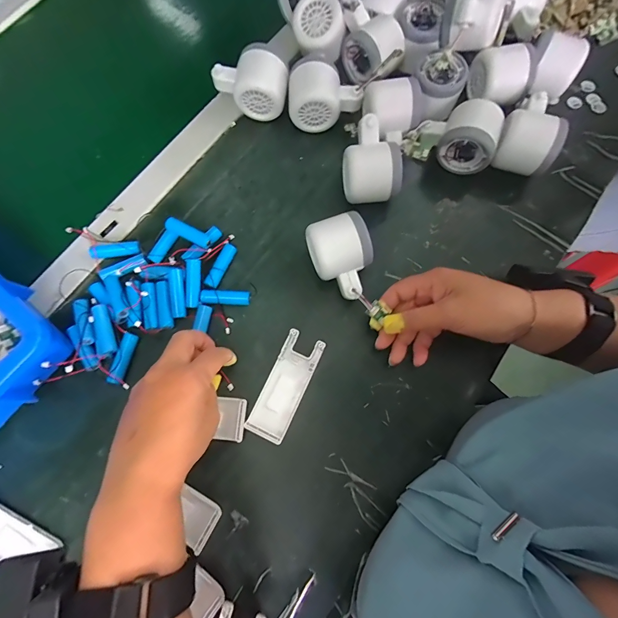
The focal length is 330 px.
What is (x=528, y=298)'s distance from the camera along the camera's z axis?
0.277m

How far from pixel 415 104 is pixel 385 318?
0.232m

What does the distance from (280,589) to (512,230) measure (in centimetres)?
43.1

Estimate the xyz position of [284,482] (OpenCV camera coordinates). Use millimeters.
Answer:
(-24, 166, 318)

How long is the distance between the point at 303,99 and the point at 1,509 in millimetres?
505

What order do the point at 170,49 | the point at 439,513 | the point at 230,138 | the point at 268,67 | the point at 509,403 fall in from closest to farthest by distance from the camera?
the point at 439,513, the point at 509,403, the point at 268,67, the point at 230,138, the point at 170,49

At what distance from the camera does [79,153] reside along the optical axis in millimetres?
532

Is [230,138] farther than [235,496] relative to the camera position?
Yes

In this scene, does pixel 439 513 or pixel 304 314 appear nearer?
pixel 439 513

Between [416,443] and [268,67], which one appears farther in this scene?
[268,67]

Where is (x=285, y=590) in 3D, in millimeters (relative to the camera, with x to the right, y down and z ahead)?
(-21, 252, 296)

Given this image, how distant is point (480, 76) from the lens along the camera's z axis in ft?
1.238

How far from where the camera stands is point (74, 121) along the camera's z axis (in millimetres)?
518

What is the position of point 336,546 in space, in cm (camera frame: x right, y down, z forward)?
(2.5, 21.6, 30.1)

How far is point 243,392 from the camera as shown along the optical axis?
1.091ft

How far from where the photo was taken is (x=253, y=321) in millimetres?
353

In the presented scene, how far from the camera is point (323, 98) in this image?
362mm

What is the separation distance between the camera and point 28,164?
50.0 cm

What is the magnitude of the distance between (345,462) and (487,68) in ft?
1.467

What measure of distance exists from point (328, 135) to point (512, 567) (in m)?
0.424

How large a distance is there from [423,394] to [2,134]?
66.7 centimetres

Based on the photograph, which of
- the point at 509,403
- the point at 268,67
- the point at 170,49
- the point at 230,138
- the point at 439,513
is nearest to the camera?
the point at 439,513

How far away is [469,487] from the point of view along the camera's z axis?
0.251 metres
